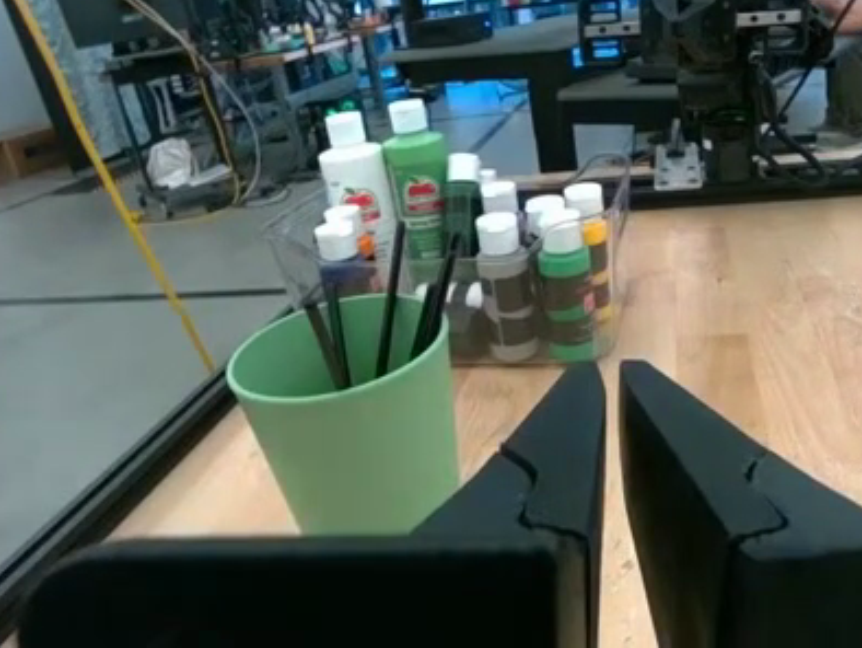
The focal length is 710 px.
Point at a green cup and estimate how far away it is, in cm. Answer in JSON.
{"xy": [359, 443], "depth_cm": 25.0}
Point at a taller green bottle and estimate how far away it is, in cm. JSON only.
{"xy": [416, 152], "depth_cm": 53.6}
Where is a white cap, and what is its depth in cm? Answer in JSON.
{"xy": [499, 244], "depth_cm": 45.6}
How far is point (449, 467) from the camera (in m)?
0.292
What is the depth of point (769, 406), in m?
0.405
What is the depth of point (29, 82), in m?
5.456
